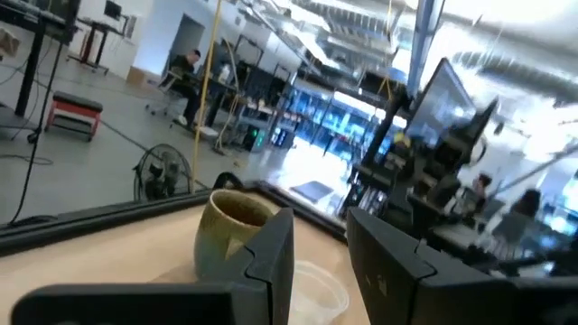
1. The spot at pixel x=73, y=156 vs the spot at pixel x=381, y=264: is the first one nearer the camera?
no
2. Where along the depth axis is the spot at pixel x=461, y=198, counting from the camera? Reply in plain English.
The spot at pixel x=461, y=198 lies at roughly 50.8 centimetres from the camera.
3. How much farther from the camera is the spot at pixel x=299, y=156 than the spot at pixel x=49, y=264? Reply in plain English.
The difference in camera distance, the spot at pixel x=299, y=156 minus the spot at pixel x=49, y=264, is 461.2 centimetres.
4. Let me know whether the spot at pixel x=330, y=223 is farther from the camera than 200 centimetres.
no
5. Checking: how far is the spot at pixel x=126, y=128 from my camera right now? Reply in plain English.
From where the picture was taken, the spot at pixel x=126, y=128 is about 343.9 centimetres away.
